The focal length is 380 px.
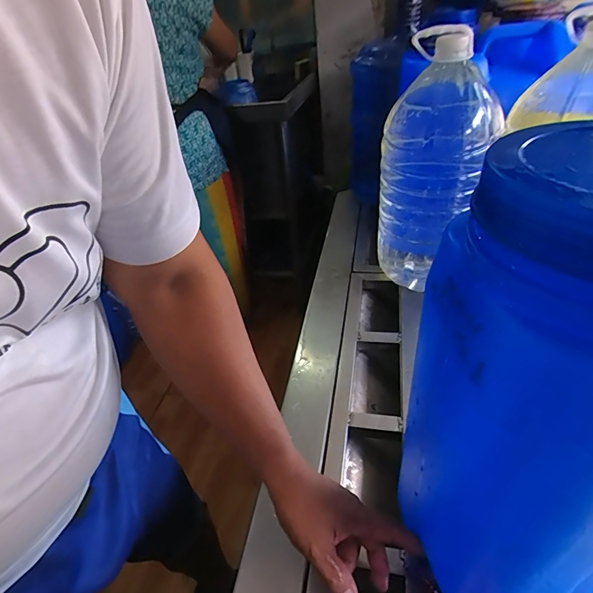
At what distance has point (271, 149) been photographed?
140.9 centimetres

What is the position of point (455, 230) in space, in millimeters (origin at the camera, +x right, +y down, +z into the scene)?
(88, -37, 210)

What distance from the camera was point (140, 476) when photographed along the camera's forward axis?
0.55m

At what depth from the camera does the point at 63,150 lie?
0.634 feet

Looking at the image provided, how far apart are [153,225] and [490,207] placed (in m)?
0.22

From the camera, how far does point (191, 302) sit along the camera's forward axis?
0.35 m

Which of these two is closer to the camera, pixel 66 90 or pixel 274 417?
pixel 66 90

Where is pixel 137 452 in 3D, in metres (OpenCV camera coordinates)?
(-0.227, 0.222, 0.543)

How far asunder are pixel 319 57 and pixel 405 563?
1788 millimetres

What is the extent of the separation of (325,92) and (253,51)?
0.49 metres

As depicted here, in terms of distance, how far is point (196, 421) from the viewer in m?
1.47

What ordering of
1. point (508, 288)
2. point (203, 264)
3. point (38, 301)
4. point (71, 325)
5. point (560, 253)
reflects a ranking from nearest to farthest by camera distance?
point (560, 253) < point (508, 288) < point (38, 301) < point (71, 325) < point (203, 264)

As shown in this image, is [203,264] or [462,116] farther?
[462,116]

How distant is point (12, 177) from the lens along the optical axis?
0.18m

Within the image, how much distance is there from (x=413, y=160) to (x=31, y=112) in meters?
0.59

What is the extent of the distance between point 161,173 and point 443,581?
0.39 m

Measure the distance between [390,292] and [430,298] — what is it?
59.8 cm

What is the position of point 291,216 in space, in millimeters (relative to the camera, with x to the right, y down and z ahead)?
(-19, -322, 1522)

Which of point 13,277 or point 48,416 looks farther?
point 48,416

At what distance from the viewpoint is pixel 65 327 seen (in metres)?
0.29

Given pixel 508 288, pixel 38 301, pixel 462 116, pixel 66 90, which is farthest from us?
pixel 462 116

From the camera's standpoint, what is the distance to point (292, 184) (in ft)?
4.76

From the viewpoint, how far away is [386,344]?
70.5cm
